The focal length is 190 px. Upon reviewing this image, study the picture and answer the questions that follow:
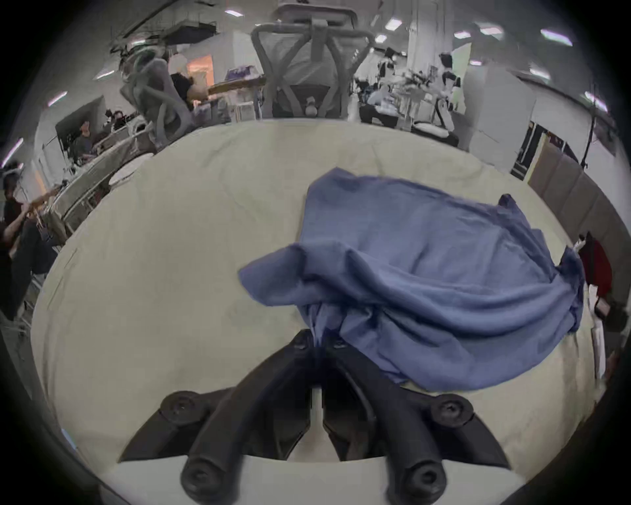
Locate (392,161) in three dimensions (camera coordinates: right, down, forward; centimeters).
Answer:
(19.9, -23.6, 42.4)

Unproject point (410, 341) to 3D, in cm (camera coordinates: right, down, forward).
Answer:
(8.2, 7.6, 13.7)

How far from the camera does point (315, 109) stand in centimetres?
74.1

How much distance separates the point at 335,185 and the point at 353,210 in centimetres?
7.2

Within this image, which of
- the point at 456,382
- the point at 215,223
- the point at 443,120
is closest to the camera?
the point at 456,382

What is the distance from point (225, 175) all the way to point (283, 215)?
8.19 inches

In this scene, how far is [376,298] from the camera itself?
148 millimetres

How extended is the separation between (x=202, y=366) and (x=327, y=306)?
0.440 ft

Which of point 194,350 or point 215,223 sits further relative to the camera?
point 215,223

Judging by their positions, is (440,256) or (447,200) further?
(447,200)

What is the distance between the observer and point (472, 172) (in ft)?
1.590

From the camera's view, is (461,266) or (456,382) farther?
(461,266)

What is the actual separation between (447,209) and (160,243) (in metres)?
0.481

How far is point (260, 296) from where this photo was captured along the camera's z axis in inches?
6.87

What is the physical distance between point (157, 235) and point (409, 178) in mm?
514

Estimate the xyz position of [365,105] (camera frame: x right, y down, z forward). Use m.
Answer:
(0.864, -2.559, 2.516)

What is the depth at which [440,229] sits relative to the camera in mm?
233

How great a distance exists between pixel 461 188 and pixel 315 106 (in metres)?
0.761

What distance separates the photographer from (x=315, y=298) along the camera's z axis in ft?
0.521

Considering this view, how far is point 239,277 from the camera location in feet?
0.639

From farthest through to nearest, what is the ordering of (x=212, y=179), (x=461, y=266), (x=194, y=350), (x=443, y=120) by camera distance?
(x=443, y=120) > (x=212, y=179) > (x=461, y=266) > (x=194, y=350)

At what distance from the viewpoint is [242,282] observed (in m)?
0.187

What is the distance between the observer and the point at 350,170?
369 millimetres
